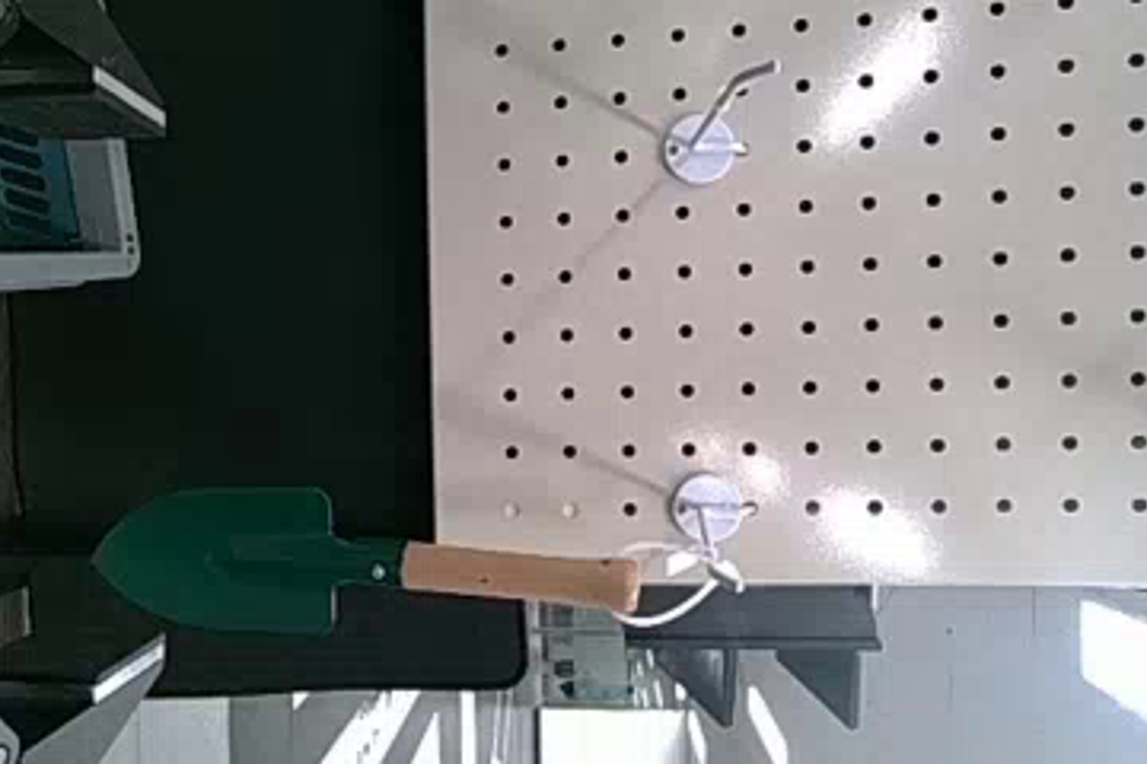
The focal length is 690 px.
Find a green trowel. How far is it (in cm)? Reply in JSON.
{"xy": [227, 558], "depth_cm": 27.5}
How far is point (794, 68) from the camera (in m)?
0.327
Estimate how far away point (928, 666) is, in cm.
112.1
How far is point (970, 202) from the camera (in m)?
0.319
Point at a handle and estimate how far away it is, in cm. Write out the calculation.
Pixel: (444, 568)
Endpoints: (402, 569), (637, 588)
Size in pixels = √((637 - 402)² + (588 - 569)²) = 236 px
Real size ≈ 8.8 cm
Depth = focal length × real size / size in pixels = 690 × 8.8 / 236 = 25.7 cm
